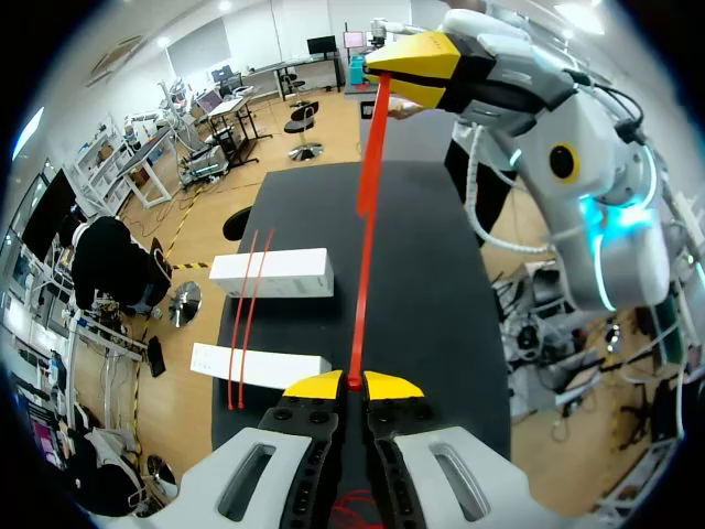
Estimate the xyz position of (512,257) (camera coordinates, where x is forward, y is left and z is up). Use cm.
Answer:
(148.2, -117.2, 11.6)

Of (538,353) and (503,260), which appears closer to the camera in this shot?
(538,353)

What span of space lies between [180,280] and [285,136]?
211.9cm

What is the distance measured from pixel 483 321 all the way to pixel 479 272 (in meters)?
0.13

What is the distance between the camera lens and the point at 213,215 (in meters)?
1.88

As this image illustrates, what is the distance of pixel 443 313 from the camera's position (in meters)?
0.51

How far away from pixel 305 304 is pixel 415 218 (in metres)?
0.39

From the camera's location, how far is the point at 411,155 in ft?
5.57

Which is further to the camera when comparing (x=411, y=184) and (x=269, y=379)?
(x=411, y=184)

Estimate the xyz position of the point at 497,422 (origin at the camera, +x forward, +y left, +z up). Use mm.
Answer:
(362, -305, -327)

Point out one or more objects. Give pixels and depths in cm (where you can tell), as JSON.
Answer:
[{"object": "long red strap", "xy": [368, 198]}, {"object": "black table", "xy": [430, 298], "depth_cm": 52.7}]

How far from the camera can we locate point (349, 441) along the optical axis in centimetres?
37.9

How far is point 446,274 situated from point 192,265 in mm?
1919

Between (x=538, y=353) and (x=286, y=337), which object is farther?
(x=538, y=353)

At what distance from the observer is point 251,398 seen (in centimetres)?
42.7

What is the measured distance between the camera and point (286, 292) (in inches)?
20.42

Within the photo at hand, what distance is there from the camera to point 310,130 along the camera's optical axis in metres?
2.50

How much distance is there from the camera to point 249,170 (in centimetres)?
218.5
